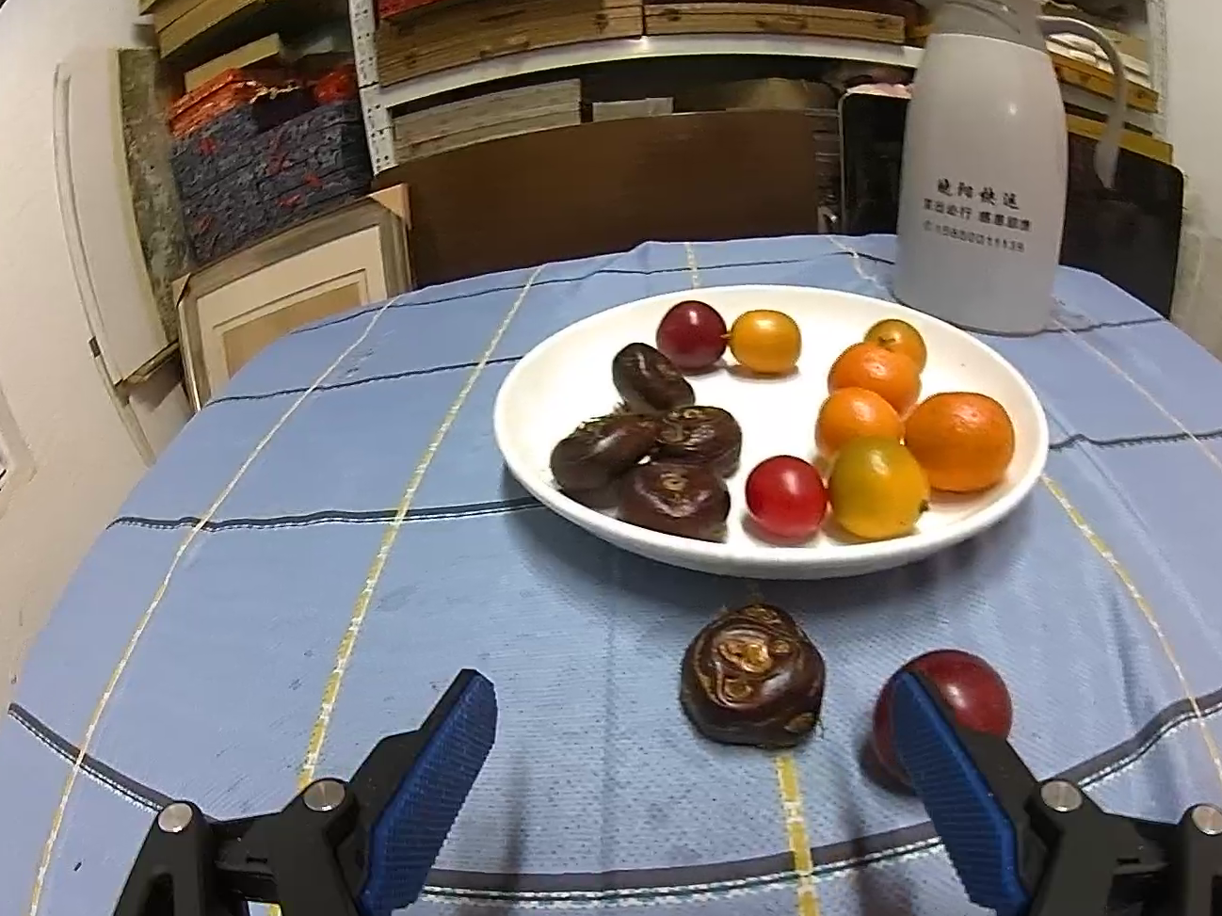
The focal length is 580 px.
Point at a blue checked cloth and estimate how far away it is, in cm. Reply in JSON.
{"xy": [325, 489], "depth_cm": 27.3}
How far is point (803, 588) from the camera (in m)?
0.204
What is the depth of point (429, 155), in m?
0.906
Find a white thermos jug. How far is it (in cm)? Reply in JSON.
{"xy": [978, 151], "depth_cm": 30.6}
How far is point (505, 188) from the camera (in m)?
0.944
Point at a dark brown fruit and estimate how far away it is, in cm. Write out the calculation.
Position in the image: (751, 674)
Edge pixels: (682, 666), (824, 681)
Size in pixels = sqrt((824 - 682)**2 + (681 - 666)**2) = 143 px
Actual size ~ 4.0 cm
Depth = focal length * actual size / size in pixels = 580 * 4.0 / 143 = 16.2 cm
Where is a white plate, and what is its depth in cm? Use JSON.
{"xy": [1001, 507], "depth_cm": 17.6}
